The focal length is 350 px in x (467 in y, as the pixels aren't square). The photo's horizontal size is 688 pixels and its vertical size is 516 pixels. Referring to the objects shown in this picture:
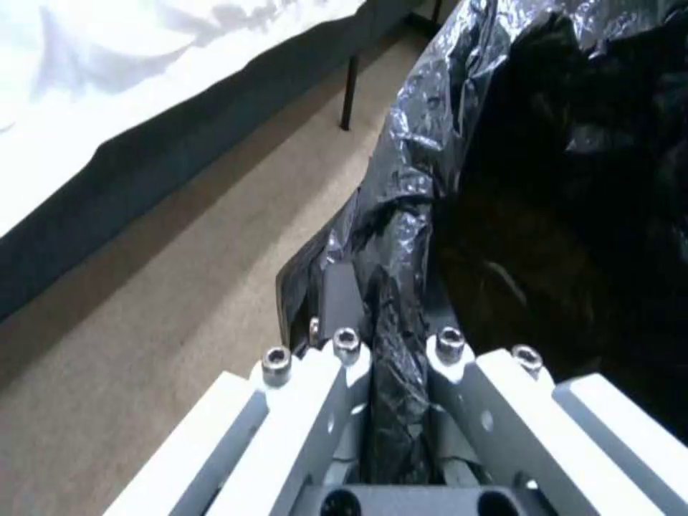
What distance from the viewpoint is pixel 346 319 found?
10.4cm

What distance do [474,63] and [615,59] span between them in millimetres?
73

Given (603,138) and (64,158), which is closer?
(603,138)

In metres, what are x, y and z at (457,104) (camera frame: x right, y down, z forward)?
(0.043, -0.043, 0.131)

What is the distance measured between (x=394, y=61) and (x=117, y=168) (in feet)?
4.078

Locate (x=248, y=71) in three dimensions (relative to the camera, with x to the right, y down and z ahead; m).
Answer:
(-0.129, -0.190, 0.476)

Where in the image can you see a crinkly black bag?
(559,180)

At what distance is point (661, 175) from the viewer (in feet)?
0.563

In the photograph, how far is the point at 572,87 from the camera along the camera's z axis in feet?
0.544

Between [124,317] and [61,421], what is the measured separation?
0.134 metres

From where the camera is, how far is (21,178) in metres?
0.212

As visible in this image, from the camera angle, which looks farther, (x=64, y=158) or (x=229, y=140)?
(x=229, y=140)

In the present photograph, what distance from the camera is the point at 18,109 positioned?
0.211 meters

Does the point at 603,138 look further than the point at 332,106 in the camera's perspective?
No

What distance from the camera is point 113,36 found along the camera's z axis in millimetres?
253

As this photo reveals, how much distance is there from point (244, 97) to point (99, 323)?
0.345m

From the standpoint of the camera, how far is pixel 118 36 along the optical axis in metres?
0.256

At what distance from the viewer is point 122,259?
0.611 meters
